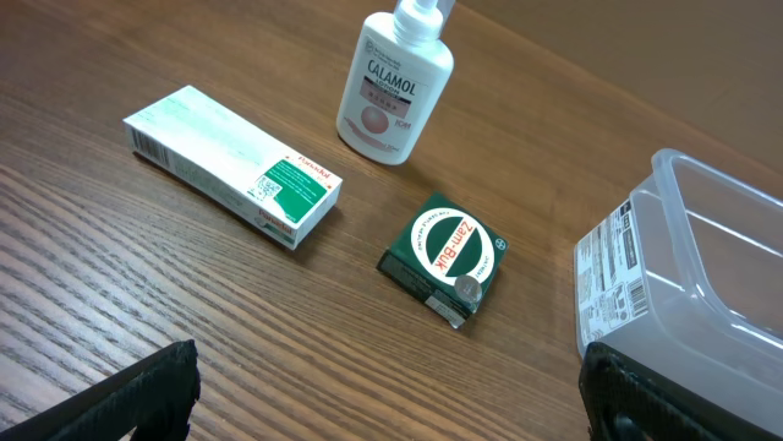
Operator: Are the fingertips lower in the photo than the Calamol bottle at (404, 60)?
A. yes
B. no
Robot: A. yes
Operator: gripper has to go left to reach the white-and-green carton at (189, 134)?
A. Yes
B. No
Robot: A. Yes
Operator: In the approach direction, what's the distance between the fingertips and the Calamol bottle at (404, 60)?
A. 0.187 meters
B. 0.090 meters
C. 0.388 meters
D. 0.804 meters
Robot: A. 0.187 meters
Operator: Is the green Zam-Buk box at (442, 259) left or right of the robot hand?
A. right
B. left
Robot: A. right
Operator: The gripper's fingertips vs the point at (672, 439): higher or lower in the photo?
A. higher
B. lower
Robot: A. higher
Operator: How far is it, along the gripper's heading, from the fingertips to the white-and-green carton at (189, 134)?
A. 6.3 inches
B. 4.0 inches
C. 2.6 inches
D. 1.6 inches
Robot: A. 6.3 inches
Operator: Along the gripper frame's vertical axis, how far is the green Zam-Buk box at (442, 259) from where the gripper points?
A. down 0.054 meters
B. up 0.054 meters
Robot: A. down 0.054 meters
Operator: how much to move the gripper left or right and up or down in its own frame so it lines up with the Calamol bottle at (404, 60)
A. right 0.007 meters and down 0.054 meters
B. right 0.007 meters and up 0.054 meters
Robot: B. right 0.007 meters and up 0.054 meters
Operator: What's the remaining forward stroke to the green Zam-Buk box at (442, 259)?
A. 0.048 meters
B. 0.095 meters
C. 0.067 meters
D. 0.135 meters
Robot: D. 0.135 meters
